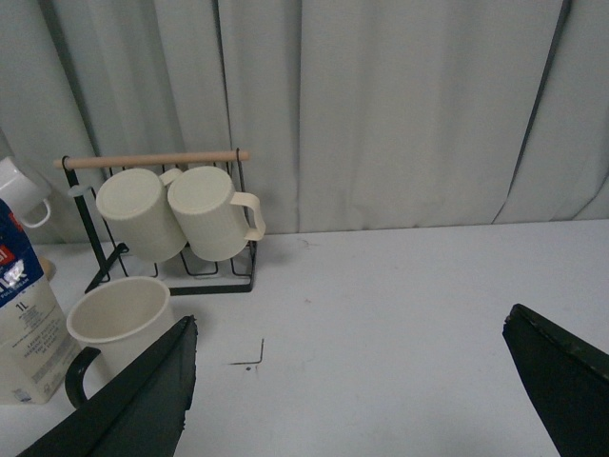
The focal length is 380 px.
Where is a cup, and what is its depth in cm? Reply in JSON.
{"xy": [119, 319], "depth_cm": 41.0}
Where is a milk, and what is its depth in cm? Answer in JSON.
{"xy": [21, 319], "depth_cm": 34.0}
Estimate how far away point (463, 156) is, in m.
0.569
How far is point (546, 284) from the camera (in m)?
0.527
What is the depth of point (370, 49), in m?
0.477
